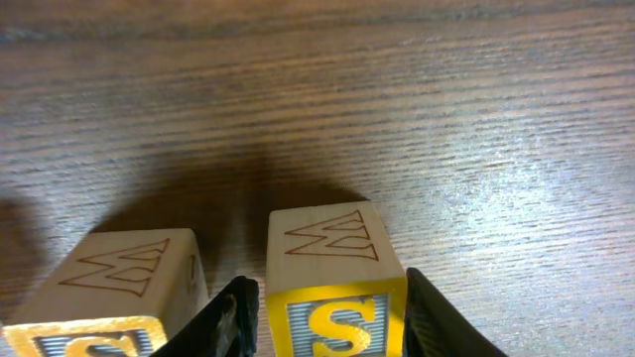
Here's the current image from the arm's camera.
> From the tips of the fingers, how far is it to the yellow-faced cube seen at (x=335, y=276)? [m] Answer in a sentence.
The straight-line distance between the gripper tips and the yellow-faced cube seen at (x=335, y=276) is 0.031 m.
